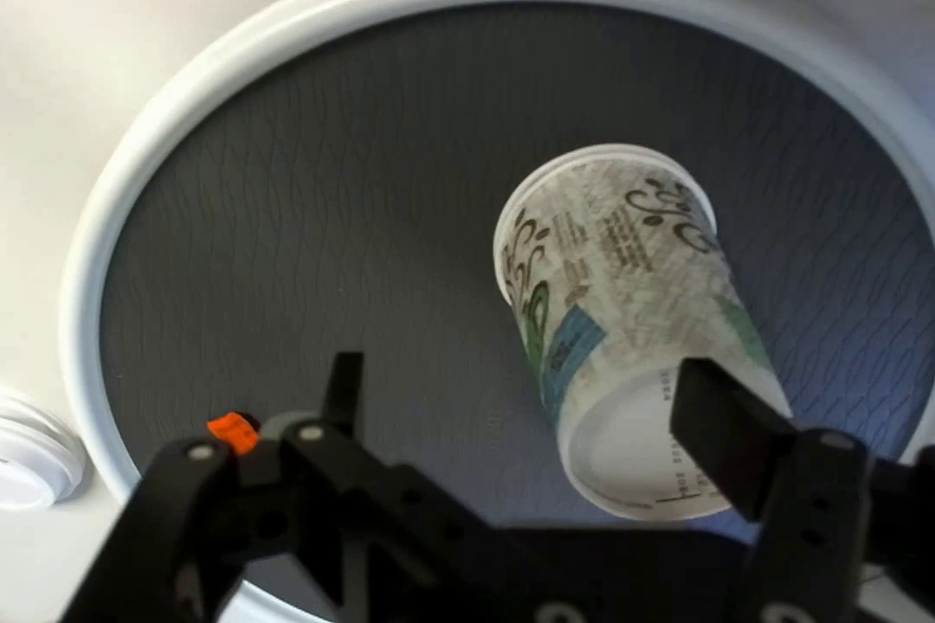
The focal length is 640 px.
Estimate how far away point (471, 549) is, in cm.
8.1
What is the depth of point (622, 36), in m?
0.230
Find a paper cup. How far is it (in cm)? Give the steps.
Location: (641, 286)
Endpoints: (534, 373), (738, 297)
Apparent size = sqrt((738 - 534)^2 + (373 - 297)^2) = 218 px
Physical size ≈ 6.4 cm
Distance from the camera = focal length * physical size / apparent size = 640 * 6.4 / 218 = 18.8 cm
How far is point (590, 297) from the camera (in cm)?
19.2
